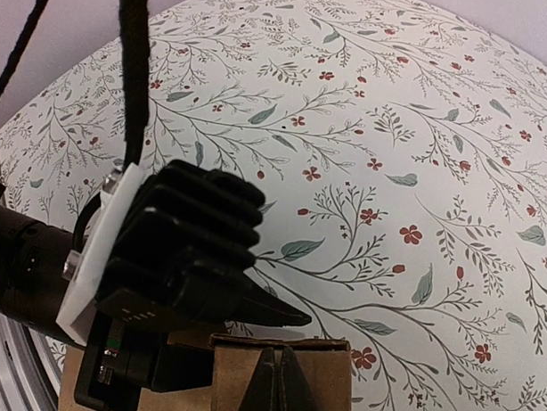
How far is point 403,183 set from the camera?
0.233 meters

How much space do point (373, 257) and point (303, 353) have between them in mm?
126

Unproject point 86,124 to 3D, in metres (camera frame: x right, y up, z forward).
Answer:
(-0.234, 0.101, 0.322)

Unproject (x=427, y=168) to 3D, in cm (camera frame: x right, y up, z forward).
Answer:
(13.3, 3.2, 23.9)

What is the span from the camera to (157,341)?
0.355ft

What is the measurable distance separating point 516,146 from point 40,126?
0.601 meters

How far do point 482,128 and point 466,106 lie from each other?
0.034 meters

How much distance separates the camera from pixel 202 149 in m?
0.274

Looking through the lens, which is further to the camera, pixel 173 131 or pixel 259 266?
pixel 173 131

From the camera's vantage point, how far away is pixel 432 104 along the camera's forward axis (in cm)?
27.7

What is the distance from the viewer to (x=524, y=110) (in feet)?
0.869

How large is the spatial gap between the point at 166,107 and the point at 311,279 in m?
0.244

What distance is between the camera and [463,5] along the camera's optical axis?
36.9 cm

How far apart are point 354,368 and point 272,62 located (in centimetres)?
32.2

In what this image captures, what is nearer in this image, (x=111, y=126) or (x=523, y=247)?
(x=523, y=247)

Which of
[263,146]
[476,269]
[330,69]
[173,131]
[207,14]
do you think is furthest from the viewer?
[207,14]

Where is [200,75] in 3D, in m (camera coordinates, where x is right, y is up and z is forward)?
(-0.088, 0.157, 0.338)

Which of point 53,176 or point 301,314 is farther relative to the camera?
point 53,176

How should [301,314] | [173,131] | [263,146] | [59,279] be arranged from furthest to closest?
1. [173,131]
2. [263,146]
3. [301,314]
4. [59,279]

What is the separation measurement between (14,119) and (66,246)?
45.4 cm

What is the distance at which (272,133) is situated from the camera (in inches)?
10.82

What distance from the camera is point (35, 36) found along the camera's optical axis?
1.166ft

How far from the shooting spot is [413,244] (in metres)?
0.207
